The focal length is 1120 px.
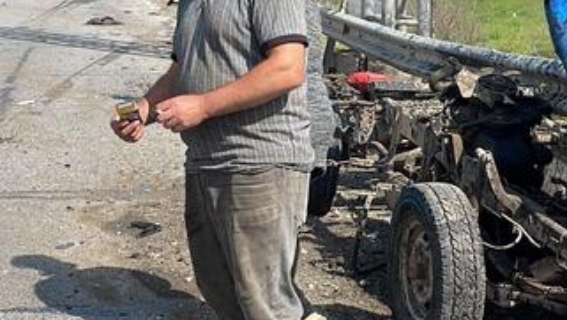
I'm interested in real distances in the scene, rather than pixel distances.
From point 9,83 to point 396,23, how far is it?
175 inches

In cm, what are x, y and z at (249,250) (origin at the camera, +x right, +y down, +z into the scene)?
(-11, 29, 360)

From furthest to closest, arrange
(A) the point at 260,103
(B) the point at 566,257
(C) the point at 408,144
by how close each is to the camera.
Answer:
(C) the point at 408,144 > (B) the point at 566,257 > (A) the point at 260,103

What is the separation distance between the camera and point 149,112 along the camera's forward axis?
387cm

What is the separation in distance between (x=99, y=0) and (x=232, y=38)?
22.6 m

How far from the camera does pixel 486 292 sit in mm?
4789

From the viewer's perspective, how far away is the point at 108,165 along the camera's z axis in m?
8.92

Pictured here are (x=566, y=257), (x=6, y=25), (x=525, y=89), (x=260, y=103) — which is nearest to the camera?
(x=260, y=103)

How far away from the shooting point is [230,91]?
3442mm

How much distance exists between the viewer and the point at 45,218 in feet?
24.0

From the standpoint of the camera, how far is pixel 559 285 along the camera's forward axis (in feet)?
15.9

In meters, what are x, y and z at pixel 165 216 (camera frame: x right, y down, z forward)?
(-0.78, 0.37, 7.44)

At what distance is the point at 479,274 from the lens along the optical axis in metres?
4.65

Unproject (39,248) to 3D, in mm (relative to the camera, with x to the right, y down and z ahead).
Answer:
(-1423, 515, 6636)

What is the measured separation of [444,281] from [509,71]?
5.46 feet

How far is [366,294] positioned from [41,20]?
1557 cm

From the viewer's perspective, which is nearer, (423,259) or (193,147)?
(193,147)

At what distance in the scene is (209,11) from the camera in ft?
11.8

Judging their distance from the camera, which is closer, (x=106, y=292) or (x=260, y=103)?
(x=260, y=103)

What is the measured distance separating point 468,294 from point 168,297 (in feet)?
5.85

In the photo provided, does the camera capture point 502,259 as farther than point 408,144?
No

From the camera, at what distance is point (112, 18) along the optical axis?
68.3 ft

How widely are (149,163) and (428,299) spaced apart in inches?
174
